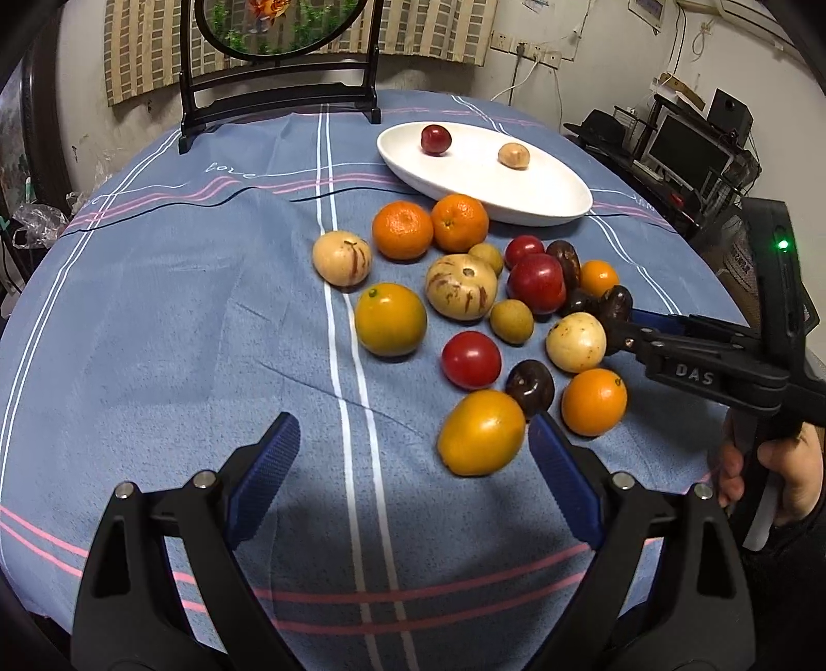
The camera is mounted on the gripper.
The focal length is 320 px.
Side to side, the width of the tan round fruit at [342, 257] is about 3.8cm.
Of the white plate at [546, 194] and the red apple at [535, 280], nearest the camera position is the red apple.
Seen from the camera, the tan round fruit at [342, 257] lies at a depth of 18.5cm.
